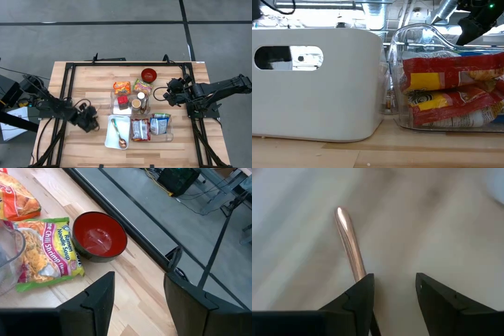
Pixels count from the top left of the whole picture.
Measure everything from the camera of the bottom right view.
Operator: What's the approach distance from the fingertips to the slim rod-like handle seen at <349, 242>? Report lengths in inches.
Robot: 0.9
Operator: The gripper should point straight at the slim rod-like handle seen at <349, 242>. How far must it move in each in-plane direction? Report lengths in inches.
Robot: left by 1.5, then up by 0.8
